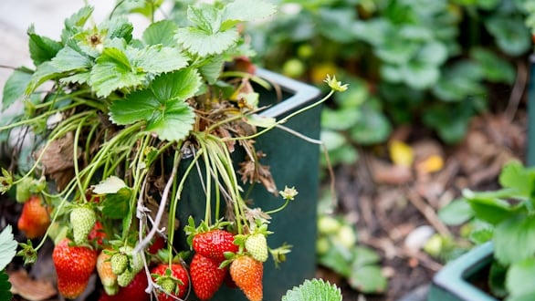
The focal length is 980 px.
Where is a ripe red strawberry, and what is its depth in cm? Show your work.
Pixel: (73, 267)
Opposite edges: (71, 242), (73, 298)
Size in pixels = √((73 - 71)² + (298 - 242)²) = 56 px
Actual size ≈ 3.6 cm
Distance = focal length · actual size / size in pixels = 980 · 3.6 / 56 = 63.0 cm
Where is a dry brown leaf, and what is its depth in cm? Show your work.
Pixel: (59, 160)
Opposite edges: (57, 189), (61, 138)
Size in pixels = √((61 - 57)² + (189 - 138)²) = 51 px
Actual size ≈ 3.5 cm
Distance = focal length · actual size / size in pixels = 980 · 3.5 / 51 = 67.3 cm
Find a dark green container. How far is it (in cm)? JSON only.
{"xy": [285, 223], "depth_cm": 72.1}
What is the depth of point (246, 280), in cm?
60.4
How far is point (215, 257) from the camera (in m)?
0.608
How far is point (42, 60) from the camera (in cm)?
66.1
